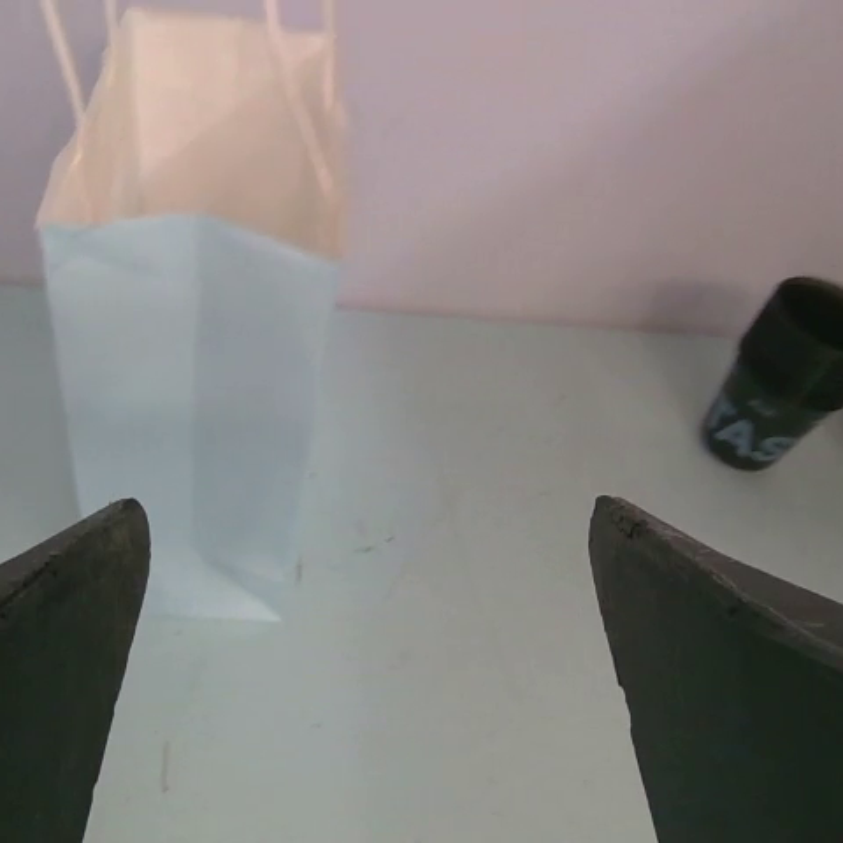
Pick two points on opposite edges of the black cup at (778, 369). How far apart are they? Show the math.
Actual span ≈ 8.3 cm
Opposite edges: (740, 342), (836, 410)
Apparent span = √((836 − 740)² + (410 − 342)²) = 118 px
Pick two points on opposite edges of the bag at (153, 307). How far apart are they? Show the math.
Actual span ≈ 10.7 cm
Opposite edges: (50, 306), (331, 311)
Apparent span = √((331 − 50)² + (311 − 306)²) = 281 px
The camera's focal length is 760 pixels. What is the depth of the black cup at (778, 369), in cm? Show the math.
Distance = focal length × actual span ÷ apparent span = 760 × 8.3 ÷ 118 = 53.5 cm
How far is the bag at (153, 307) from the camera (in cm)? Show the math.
Distance = focal length × actual span ÷ apparent span = 760 × 10.7 ÷ 281 = 28.9 cm
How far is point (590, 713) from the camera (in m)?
0.457
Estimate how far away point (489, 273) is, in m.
0.666
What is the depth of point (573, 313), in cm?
71.1
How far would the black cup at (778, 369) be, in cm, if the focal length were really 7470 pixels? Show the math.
Distance = focal length × actual span ÷ apparent span = 7470 × 8.3 ÷ 118 = 525.4 cm
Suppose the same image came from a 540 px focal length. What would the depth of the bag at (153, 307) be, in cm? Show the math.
Distance = focal length × actual span ÷ apparent span = 540 × 10.7 ÷ 281 = 20.6 cm
